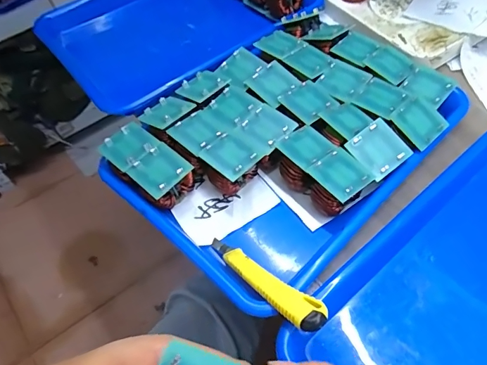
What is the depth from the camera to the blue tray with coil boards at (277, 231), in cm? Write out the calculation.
Opposite edges: (100, 178), (468, 106)
Actual size across the line of sight ~ 38.6 cm
Size in pixels = sqrt((468 - 100)**2 + (178 - 106)**2) = 375 px
Focal length ~ 390 px
Depth = focal length * actual size / size in pixels = 390 * 38.6 / 375 = 40.1 cm
